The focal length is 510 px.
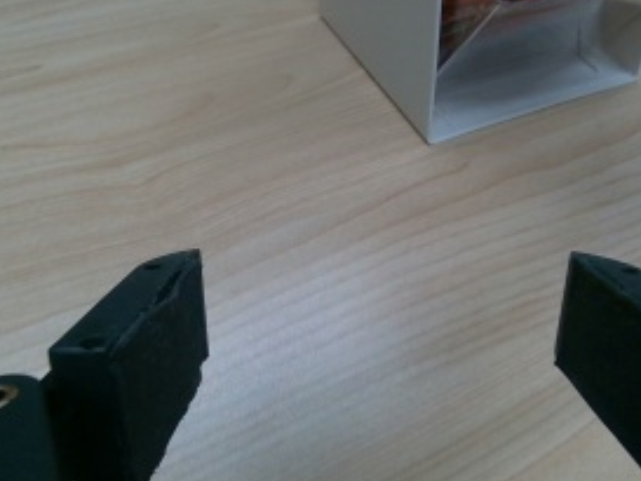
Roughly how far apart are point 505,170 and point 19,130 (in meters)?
0.23

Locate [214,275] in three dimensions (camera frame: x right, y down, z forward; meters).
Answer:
(-0.040, 0.014, 0.196)

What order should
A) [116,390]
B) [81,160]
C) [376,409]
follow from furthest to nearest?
[81,160] → [376,409] → [116,390]

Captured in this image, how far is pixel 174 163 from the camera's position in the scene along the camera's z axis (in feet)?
0.76

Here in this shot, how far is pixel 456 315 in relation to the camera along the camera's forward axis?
0.19m

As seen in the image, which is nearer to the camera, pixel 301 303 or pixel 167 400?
pixel 167 400

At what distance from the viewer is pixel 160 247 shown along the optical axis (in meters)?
0.20

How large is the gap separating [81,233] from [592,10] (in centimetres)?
29.1

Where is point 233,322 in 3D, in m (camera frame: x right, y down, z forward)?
(-0.031, 0.030, 0.184)

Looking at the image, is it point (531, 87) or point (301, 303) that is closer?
point (301, 303)

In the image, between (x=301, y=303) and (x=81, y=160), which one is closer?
(x=301, y=303)

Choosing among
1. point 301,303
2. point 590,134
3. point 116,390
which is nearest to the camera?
point 116,390

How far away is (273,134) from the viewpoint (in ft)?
0.80

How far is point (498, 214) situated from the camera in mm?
219

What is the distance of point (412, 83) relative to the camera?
23.9cm

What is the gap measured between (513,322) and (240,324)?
0.10 meters

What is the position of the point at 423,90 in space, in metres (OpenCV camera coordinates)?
(0.047, -0.068, 0.231)

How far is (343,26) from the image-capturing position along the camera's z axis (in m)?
0.28

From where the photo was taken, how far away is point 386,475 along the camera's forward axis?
15.4 cm

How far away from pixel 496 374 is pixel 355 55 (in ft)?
0.61

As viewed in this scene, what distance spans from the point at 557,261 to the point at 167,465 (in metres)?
0.16

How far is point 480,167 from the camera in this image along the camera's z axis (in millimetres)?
236

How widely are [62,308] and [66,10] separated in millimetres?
207
